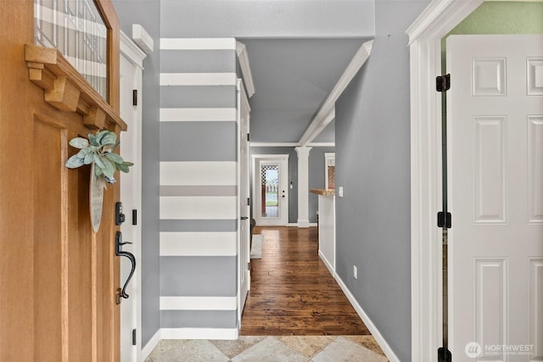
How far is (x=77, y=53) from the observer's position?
0.72 meters

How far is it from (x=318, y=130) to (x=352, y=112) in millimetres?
2750

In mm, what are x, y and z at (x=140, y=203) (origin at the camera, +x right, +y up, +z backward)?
(-899, -151, -1777)

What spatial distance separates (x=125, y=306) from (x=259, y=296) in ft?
5.11

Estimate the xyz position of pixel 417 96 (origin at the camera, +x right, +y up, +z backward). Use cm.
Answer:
(86, 50, -152)

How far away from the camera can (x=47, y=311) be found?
58 cm

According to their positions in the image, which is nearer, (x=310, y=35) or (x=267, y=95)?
(x=310, y=35)

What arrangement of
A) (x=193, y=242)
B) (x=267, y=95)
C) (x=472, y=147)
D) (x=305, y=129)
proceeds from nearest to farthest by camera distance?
(x=472, y=147) < (x=193, y=242) < (x=267, y=95) < (x=305, y=129)

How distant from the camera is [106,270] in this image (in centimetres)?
87

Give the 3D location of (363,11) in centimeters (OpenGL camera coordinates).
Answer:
(75, 138, -211)

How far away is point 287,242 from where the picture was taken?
554 cm

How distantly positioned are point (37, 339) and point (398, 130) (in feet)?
6.33

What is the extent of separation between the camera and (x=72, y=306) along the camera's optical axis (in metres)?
0.68

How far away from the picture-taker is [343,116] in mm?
3119

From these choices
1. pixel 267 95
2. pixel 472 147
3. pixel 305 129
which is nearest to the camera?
pixel 472 147

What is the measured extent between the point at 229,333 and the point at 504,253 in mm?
1933

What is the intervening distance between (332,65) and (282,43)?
0.62 m

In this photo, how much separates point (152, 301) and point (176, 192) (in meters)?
0.84

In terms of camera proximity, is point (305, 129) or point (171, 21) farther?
point (305, 129)

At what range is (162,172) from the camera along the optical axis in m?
2.08

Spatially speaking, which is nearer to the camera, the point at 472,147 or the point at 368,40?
the point at 472,147

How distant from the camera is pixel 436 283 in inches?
58.4

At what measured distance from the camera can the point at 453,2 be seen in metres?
1.23
